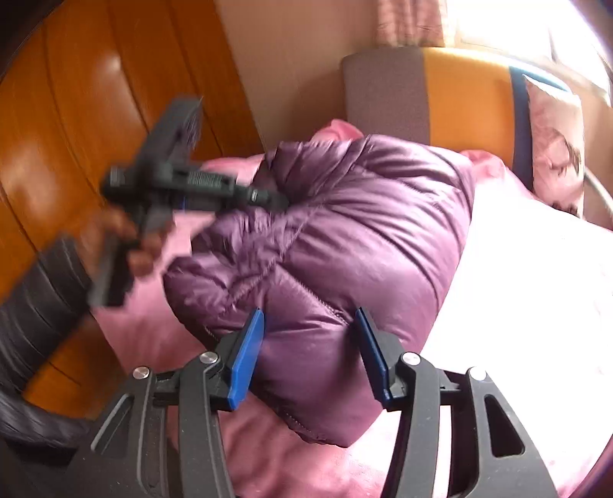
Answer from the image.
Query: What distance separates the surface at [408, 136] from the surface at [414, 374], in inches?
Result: 37.3 in
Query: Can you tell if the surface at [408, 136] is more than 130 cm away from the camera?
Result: no
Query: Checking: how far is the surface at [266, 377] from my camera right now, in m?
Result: 0.110 m
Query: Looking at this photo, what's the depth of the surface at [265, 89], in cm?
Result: 112.8 cm
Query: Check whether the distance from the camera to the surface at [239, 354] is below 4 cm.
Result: no
